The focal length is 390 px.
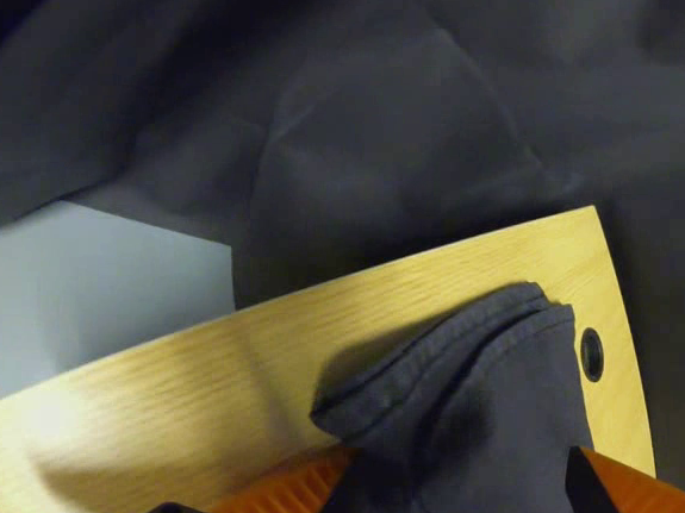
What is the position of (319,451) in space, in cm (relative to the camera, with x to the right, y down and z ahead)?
(-1.6, 9.4, 14.8)

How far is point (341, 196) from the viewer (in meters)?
0.593

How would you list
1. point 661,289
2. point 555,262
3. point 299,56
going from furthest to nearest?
point 299,56
point 661,289
point 555,262

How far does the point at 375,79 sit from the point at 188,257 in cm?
63.3

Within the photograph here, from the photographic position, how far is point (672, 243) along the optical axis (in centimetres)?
33.9

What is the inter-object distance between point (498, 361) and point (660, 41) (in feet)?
1.463

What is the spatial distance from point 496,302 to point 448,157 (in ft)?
1.128

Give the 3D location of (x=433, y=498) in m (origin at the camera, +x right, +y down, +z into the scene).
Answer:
(0.034, 0.133, 0.148)

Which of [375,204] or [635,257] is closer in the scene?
[635,257]

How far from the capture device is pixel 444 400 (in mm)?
167

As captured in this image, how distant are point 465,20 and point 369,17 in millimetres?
114

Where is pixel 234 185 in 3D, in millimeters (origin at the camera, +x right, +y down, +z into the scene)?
(-215, -153, 704)

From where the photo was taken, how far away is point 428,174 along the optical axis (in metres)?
0.520

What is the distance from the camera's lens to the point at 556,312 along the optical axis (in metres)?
0.230

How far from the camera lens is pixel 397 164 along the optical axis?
1.731 ft

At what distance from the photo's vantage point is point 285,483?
113 millimetres

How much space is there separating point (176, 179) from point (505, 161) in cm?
58.7

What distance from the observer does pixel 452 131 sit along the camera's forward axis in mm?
470

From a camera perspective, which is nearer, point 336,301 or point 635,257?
point 336,301

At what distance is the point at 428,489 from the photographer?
0.149 metres

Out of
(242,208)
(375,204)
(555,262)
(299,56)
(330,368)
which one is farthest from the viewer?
(242,208)

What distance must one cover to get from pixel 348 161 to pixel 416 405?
0.454 metres

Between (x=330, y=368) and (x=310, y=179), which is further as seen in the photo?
(x=310, y=179)
